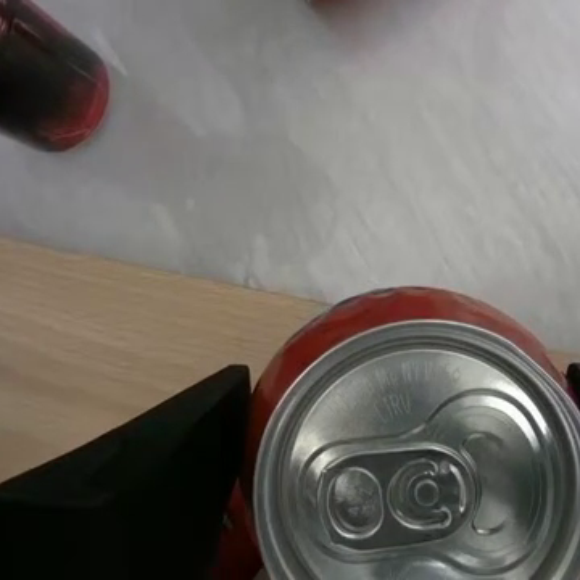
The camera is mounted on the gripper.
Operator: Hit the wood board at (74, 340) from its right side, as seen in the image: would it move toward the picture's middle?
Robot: no
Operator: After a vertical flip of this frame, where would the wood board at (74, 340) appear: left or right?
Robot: left
